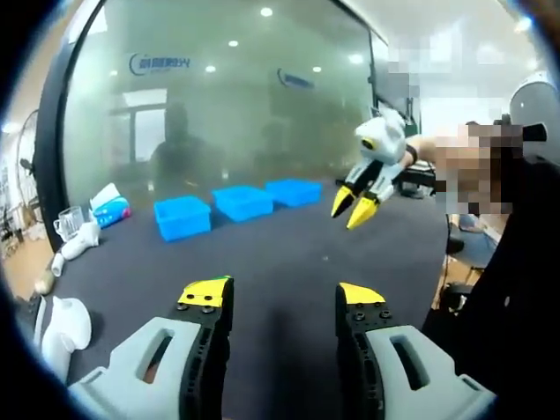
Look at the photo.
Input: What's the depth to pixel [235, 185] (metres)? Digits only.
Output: 0.742
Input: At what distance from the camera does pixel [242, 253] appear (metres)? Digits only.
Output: 0.316
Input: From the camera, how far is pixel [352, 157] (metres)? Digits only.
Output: 1.166
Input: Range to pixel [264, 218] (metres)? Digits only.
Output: 0.471
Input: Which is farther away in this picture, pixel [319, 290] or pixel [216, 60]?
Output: pixel [216, 60]
